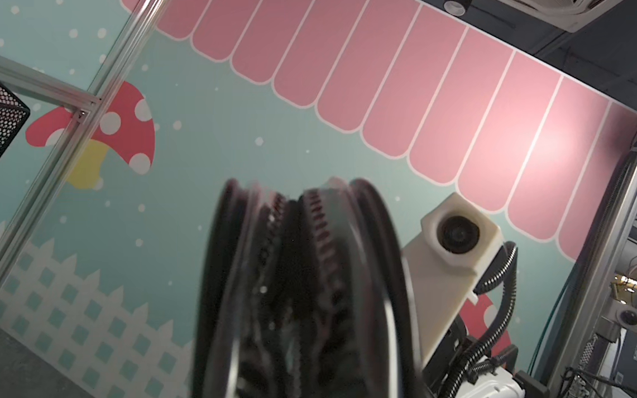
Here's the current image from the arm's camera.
The distance between the lens and the point at (240, 47) is 76.8 centimetres.
The distance between the lens and the point at (376, 394) is 6.8 centimetres.
The distance between the lens and the point at (381, 135) is 74.9 centimetres.
The distance between the lens and the point at (132, 44) is 76.3 centimetres.
